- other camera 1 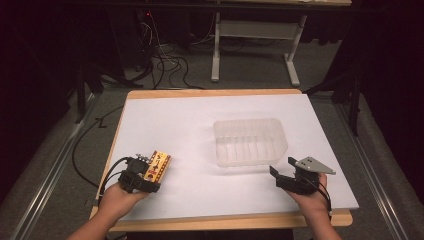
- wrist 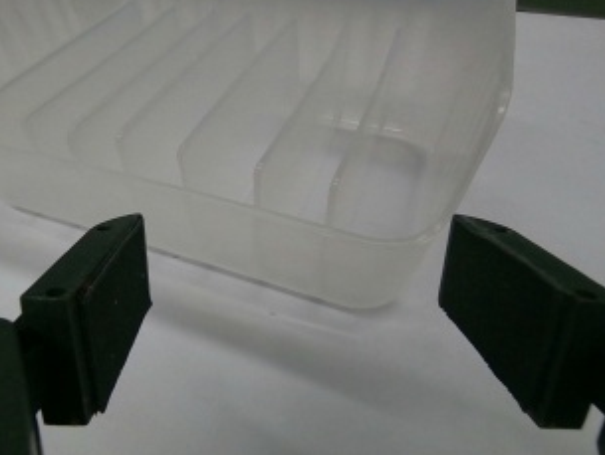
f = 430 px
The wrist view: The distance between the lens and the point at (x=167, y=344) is 6 inches.
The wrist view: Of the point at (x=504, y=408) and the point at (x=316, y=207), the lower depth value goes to the point at (x=504, y=408).
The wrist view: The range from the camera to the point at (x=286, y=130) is 6 inches.
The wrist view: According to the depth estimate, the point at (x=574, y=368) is 3 inches from the camera.
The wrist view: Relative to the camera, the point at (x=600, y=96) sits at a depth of 12 inches.
